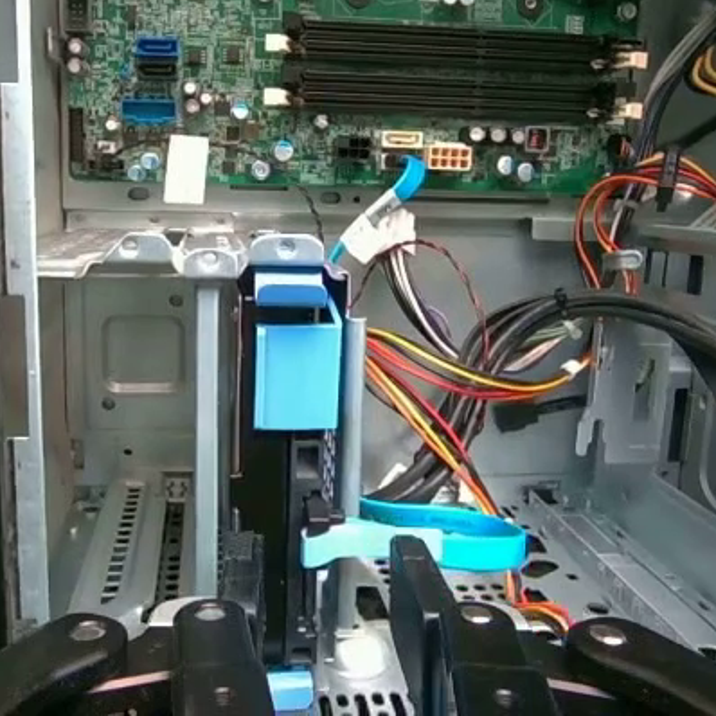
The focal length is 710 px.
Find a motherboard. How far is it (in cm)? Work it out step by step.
Location: (313, 18)
Edge pixels: (62, 23), (635, 23)
Span in the image = 635 - 62 = 573 px
True span ≈ 24.1 cm
Depth = focal length * true span / span in the image = 710 * 24.1 / 573 = 29.9 cm
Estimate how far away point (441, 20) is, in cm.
29.8
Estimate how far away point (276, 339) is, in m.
0.170
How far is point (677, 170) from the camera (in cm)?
28.2
